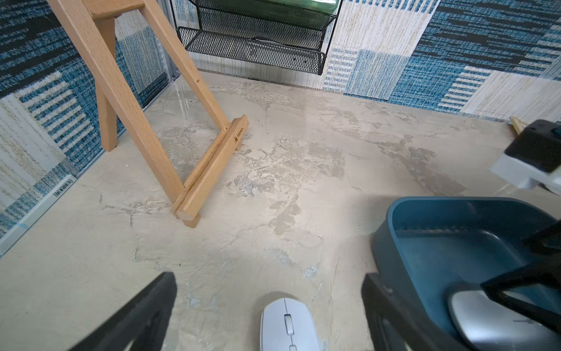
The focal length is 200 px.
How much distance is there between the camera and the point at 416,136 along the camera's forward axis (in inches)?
17.51

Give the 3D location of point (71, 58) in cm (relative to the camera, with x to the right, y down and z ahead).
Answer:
(-32.4, -17.0, 31.7)

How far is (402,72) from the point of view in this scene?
1.666 feet

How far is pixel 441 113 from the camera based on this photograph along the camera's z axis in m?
0.52

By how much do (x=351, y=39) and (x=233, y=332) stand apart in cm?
58.6

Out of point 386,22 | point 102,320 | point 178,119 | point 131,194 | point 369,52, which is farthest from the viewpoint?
point 369,52

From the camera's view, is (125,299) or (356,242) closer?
(125,299)

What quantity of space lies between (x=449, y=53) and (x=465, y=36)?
0.04 metres

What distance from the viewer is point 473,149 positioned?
432 millimetres

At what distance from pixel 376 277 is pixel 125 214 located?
30.3cm

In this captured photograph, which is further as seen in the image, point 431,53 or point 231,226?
point 431,53

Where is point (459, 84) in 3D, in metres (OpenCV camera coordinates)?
(0.489, -0.207, 0.508)

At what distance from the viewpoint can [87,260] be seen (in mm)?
226

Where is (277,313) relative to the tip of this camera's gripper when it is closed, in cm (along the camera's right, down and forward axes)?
(0.6, 8.4, 10.1)

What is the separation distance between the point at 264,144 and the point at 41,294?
13.05 inches

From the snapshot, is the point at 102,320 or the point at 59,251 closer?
the point at 102,320

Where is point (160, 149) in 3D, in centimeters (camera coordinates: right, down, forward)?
(-12.2, -2.1, 21.7)

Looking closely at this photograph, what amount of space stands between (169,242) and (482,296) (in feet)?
1.25

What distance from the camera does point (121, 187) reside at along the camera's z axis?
291 mm

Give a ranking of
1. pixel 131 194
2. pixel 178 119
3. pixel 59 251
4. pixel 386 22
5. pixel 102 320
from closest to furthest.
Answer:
pixel 102 320, pixel 59 251, pixel 131 194, pixel 178 119, pixel 386 22

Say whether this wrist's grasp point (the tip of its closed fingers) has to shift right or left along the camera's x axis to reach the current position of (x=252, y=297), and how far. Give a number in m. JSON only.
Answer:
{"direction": "left", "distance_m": 0.021}

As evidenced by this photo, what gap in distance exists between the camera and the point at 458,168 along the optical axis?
0.39 metres

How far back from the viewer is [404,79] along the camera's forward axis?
0.52 meters

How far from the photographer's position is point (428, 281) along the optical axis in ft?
0.79

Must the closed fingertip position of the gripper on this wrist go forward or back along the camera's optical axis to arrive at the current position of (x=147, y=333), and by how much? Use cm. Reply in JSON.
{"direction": "back", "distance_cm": 1.7}

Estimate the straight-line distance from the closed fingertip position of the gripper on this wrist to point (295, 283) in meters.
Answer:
0.16

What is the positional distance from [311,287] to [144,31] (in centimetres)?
60.2
